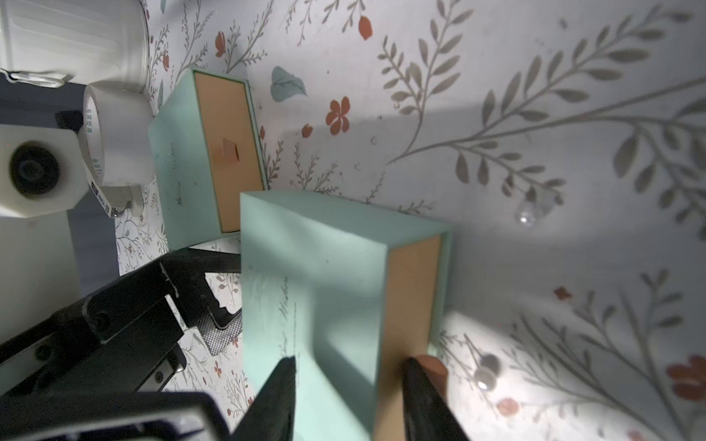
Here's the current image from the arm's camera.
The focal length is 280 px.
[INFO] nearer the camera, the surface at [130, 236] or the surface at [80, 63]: the surface at [80, 63]
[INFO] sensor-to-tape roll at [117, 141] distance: 11 inches
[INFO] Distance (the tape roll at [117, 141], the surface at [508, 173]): 13 inches
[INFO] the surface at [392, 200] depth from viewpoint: 5 inches
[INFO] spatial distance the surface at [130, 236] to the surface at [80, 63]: 9 inches
